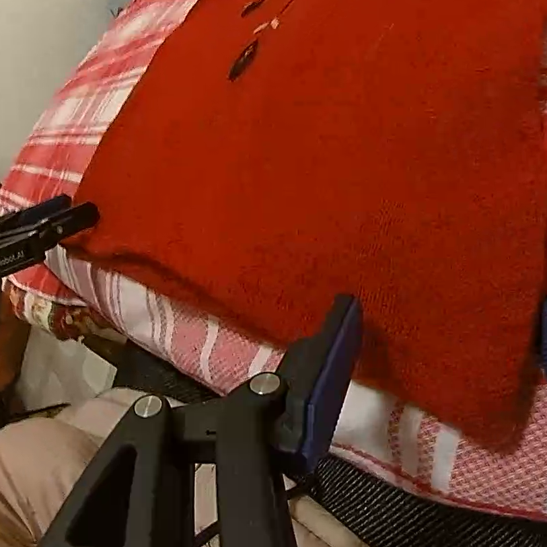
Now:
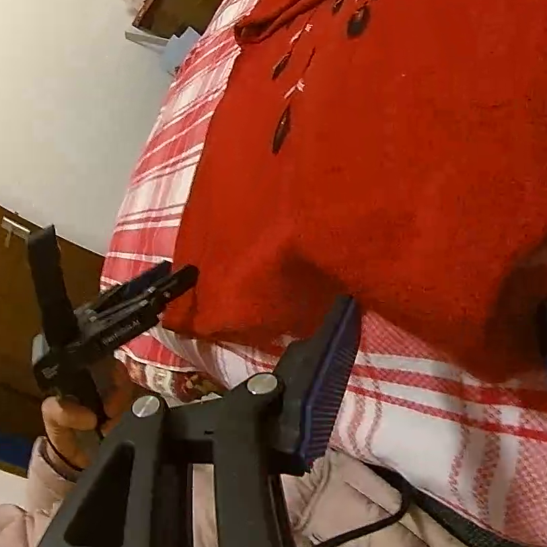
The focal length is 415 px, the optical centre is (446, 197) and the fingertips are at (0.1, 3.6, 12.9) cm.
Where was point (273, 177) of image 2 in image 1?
[226, 102]
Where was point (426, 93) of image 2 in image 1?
[414, 51]
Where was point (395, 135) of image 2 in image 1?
[375, 81]
